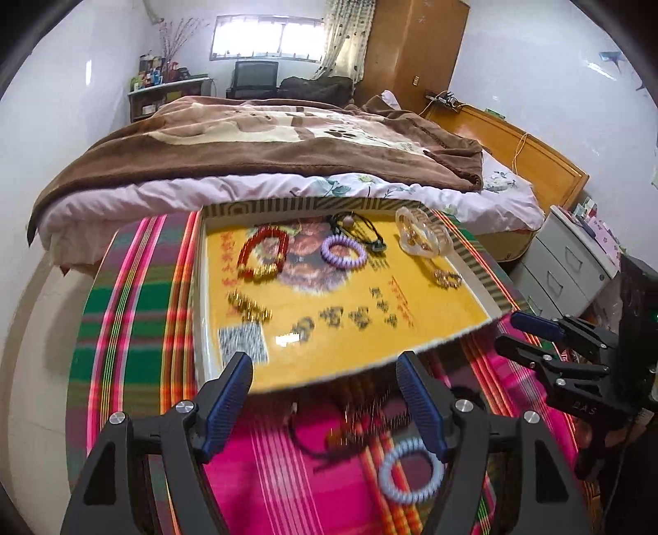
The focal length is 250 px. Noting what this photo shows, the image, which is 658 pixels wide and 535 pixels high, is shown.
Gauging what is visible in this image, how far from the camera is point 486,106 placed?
1.202 meters

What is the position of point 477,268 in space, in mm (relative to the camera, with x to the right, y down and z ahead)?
(199, -25, 289)

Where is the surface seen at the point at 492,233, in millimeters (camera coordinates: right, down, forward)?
(608, -200, 763)

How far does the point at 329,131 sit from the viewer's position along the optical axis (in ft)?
3.077

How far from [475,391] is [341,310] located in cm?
15.7

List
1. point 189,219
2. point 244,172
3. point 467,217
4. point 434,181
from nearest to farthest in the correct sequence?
point 189,219 → point 244,172 → point 467,217 → point 434,181

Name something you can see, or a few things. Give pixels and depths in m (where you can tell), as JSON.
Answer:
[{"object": "pale blue coil tie", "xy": [411, 471]}, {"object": "red bead bracelet", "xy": [263, 253]}, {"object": "brown blanket", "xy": [263, 148], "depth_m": 0.639}, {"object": "yellow tray", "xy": [329, 342], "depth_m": 0.212}, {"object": "black cord necklace", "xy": [362, 233]}, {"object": "purple coil hair tie", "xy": [344, 253]}]

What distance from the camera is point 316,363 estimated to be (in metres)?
0.197

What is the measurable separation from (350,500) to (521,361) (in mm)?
159

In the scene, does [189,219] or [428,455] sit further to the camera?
[189,219]

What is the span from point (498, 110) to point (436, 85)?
65.7 centimetres

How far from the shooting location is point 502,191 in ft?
2.855

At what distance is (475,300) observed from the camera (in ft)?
0.947

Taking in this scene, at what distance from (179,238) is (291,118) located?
3.176 feet

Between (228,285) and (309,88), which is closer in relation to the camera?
(228,285)

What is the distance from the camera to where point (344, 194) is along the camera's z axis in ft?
1.782

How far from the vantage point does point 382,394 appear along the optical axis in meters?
0.190

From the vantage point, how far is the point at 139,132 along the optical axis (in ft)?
1.820
